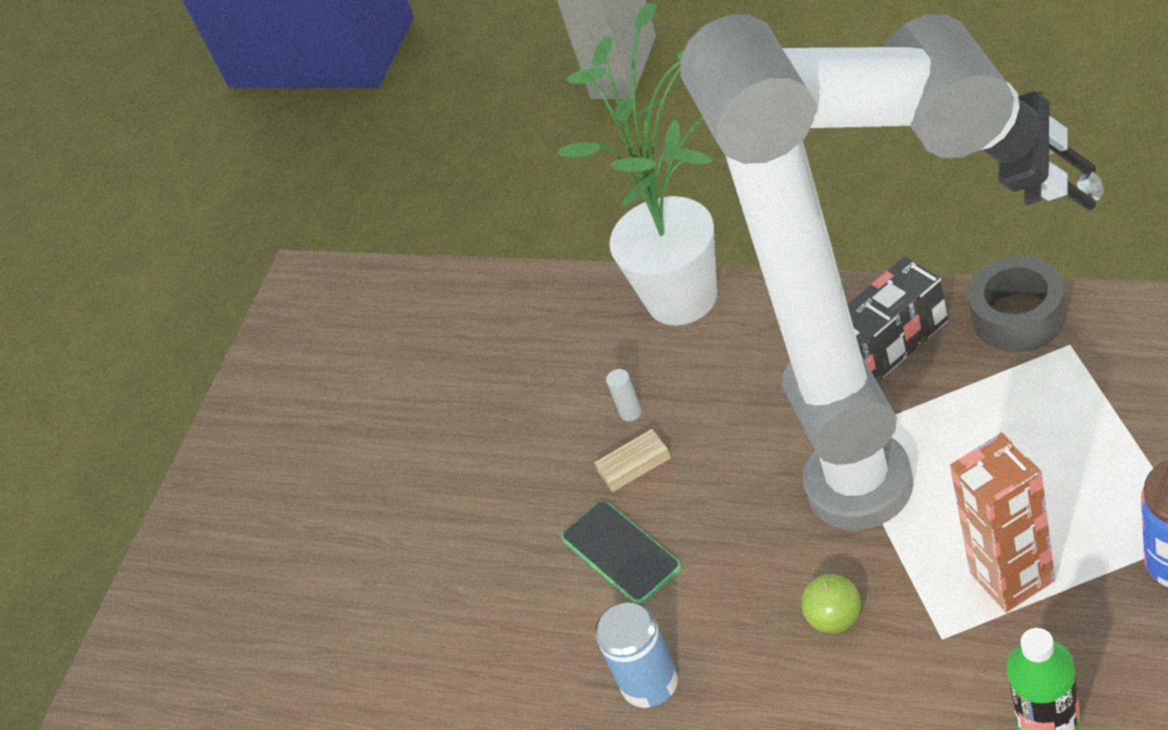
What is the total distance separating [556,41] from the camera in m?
3.934

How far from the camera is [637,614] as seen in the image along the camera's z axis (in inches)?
77.53

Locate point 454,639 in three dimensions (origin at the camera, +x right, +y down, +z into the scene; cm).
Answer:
(-15.2, 32.3, 216.2)

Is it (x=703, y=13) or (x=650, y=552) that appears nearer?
(x=650, y=552)

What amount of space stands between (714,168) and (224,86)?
1241 mm

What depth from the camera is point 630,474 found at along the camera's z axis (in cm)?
223.6

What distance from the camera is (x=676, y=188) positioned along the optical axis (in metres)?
3.545

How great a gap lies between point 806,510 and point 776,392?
0.612ft

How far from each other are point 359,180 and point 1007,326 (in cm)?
192.1

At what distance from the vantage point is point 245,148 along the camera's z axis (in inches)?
156.52

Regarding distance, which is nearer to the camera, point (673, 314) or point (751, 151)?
point (751, 151)

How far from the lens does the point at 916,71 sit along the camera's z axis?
170.5cm

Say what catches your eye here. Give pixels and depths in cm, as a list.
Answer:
- phone (621, 552): 216.9 cm
- box (1004, 521): 187.7 cm

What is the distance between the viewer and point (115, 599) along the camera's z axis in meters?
2.339

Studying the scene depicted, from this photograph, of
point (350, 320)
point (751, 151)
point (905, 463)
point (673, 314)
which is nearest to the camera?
point (751, 151)

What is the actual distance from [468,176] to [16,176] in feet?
3.662

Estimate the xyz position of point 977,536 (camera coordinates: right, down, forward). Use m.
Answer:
(0.415, 0.180, 1.933)

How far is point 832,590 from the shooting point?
1999 mm
